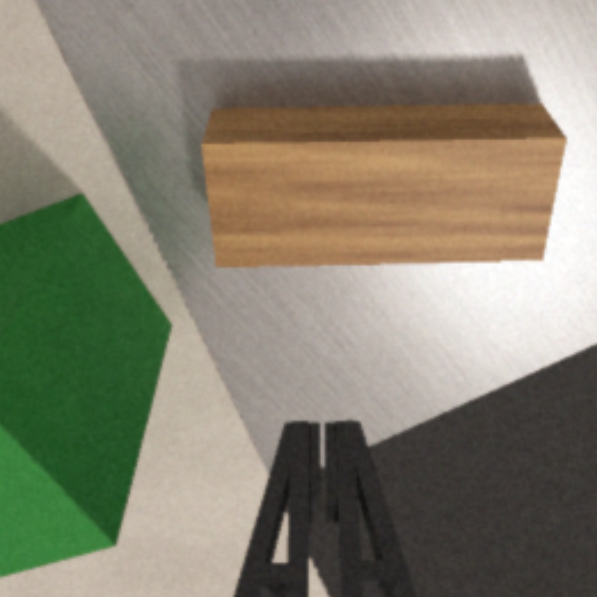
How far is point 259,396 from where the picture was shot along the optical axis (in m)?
0.244

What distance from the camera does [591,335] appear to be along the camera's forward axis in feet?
0.738

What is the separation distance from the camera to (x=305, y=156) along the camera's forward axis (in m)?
0.164

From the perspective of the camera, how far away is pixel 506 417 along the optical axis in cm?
113.4

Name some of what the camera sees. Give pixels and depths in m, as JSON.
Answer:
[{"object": "block", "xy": [380, 184], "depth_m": 0.168}]

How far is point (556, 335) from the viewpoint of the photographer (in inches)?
8.87

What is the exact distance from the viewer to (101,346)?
0.180 metres

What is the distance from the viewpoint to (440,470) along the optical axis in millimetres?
1215
